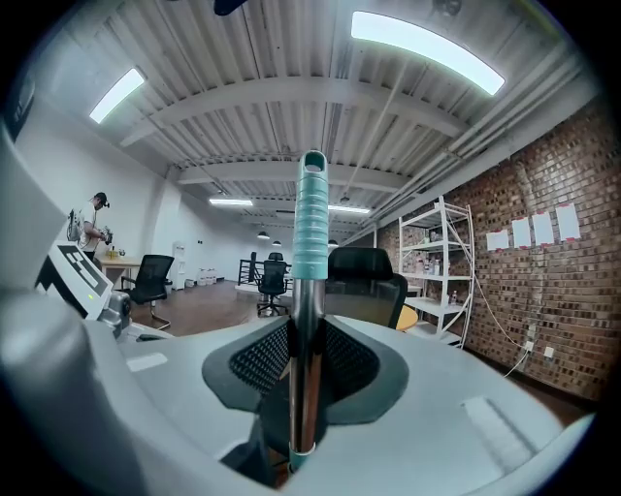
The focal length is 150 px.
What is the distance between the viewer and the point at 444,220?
1.374m

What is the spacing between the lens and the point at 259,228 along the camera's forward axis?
558.2 centimetres

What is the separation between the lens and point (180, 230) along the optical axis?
10.648ft

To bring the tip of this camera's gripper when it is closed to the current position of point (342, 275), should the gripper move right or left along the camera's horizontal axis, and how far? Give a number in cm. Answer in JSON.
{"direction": "right", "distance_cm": 17.7}

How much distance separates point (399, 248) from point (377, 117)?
2906mm

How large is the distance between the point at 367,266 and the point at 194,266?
5.057 m

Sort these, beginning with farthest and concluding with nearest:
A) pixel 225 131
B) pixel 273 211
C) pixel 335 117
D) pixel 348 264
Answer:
pixel 273 211 → pixel 225 131 → pixel 335 117 → pixel 348 264

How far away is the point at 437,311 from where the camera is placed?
1329mm

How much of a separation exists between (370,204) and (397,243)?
1.537 meters

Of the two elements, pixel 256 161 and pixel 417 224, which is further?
pixel 256 161

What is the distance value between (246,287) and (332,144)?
4.672m

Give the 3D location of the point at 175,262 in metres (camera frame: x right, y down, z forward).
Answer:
(-3.550, 0.435, 3.015)

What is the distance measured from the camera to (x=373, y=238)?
4862 mm

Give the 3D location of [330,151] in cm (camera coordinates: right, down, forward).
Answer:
(34.9, -164.6, 228.6)

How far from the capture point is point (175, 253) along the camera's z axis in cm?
302.8

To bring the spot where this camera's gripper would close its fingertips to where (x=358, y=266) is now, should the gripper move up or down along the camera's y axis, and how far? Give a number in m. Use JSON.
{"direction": "down", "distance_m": 0.058}

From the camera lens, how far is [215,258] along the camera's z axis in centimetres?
496.2

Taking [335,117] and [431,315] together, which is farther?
[431,315]

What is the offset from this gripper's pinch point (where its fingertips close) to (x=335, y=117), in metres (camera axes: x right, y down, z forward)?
(0.341, -1.781, 1.478)

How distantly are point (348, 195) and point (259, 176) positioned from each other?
238.3cm

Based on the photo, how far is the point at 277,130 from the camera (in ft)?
6.156

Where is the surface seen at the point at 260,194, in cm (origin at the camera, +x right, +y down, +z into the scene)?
(-154.5, -159.4, 426.0)

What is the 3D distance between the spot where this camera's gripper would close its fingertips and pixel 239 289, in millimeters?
5026

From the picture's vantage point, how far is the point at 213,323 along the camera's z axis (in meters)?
1.932

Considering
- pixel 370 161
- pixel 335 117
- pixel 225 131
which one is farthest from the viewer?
pixel 370 161

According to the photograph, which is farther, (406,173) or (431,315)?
(406,173)

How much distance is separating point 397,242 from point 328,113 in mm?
3237
